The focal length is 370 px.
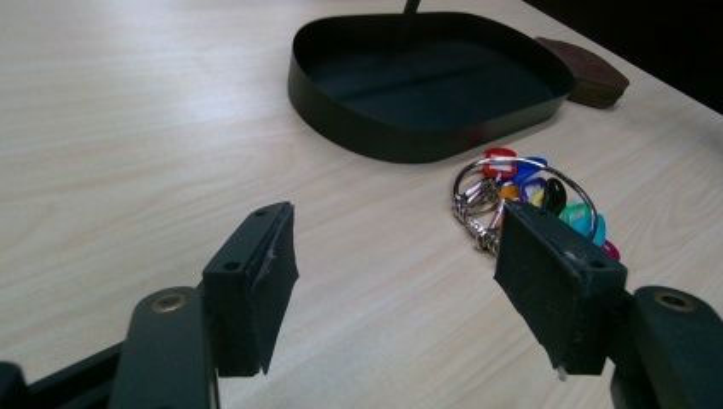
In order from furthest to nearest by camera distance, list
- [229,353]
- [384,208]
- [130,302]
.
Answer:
[384,208], [130,302], [229,353]

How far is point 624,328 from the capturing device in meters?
0.064

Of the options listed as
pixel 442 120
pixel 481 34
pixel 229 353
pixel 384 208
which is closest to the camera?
pixel 229 353

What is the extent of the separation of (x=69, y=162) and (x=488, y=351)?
230mm

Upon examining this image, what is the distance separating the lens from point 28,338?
0.135 meters

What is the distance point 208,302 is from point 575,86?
38.5 cm

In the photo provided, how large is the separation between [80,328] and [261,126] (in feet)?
0.486

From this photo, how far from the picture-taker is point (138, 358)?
0.180 feet

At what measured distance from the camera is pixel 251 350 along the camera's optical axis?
7.2cm

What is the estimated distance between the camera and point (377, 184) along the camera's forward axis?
232 mm

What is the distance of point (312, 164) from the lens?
0.231m

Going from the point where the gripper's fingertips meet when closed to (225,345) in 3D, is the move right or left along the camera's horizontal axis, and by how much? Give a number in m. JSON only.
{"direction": "left", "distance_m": 0.036}

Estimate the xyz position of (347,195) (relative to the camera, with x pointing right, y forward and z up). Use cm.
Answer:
(-0.9, 21.9, 0.6)

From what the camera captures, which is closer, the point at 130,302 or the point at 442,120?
the point at 130,302

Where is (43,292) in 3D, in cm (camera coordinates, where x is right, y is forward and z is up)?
(-12.6, 14.6, -3.5)

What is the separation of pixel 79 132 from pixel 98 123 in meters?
0.011

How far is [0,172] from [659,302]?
25.3 centimetres

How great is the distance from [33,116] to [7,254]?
0.094 metres

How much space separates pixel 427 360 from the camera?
0.163 metres

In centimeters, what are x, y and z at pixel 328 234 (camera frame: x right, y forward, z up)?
(-1.8, 19.7, -1.6)

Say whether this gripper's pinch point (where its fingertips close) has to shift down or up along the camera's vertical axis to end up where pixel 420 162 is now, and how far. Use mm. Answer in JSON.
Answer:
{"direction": "up", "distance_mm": 37}

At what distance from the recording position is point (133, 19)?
296 millimetres

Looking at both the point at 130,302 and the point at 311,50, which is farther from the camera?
the point at 311,50

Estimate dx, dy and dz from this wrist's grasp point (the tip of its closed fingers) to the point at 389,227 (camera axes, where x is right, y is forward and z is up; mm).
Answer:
(6, 97, -5)

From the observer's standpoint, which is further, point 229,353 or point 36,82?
point 36,82

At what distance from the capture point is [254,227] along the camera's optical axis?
8.6cm

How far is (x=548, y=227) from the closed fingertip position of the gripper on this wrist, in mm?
45
